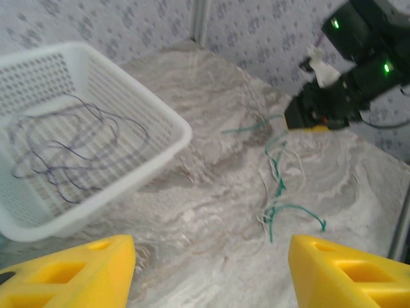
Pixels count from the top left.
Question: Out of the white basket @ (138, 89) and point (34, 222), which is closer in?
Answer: It looks like point (34, 222) is nearer.

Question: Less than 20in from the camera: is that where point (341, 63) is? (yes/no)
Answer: no

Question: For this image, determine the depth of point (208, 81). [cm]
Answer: That's 66.4cm.

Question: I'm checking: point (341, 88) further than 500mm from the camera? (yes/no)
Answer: no

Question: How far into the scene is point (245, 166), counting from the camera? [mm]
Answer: Depth: 493mm.

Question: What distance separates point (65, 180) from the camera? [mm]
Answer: The depth is 407mm.

